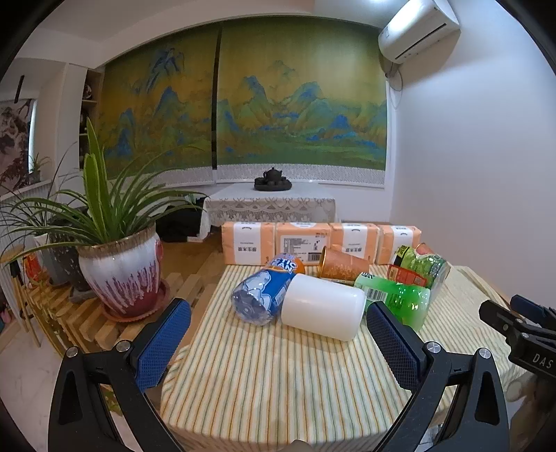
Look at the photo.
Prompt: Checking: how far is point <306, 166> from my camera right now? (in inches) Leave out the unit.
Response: 66.1

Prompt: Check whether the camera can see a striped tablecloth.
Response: Yes

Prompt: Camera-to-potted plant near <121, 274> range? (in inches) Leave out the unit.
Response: 9.5

